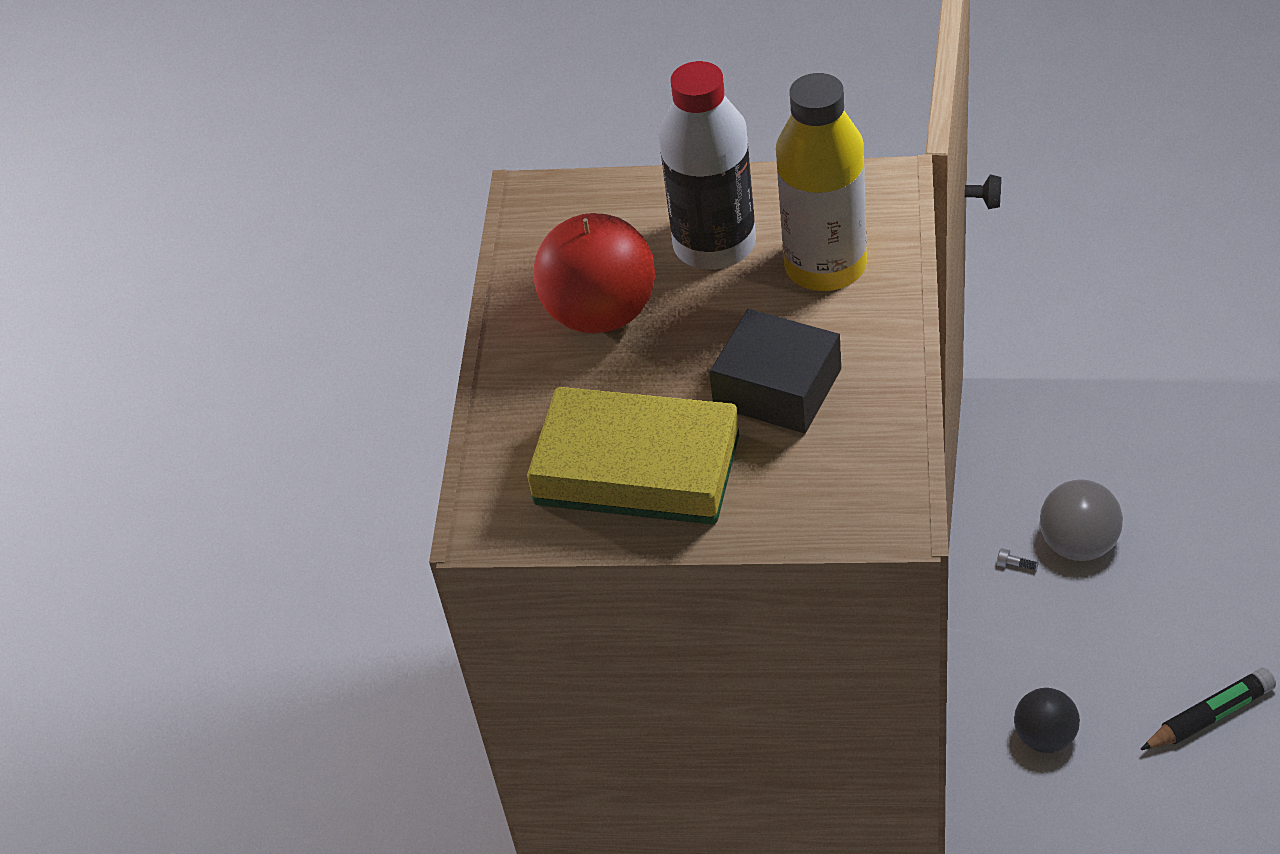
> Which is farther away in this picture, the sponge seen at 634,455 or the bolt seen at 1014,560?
The bolt.
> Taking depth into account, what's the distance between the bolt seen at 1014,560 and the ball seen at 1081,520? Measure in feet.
Around 0.2 ft.
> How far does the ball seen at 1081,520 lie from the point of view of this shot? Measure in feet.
Around 5.5 ft.
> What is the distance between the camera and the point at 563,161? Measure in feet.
Around 6.9 ft.
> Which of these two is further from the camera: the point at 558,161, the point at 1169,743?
The point at 558,161.
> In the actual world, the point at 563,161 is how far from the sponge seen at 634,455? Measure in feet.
Around 3.3 ft.
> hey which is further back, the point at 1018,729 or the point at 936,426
The point at 1018,729.
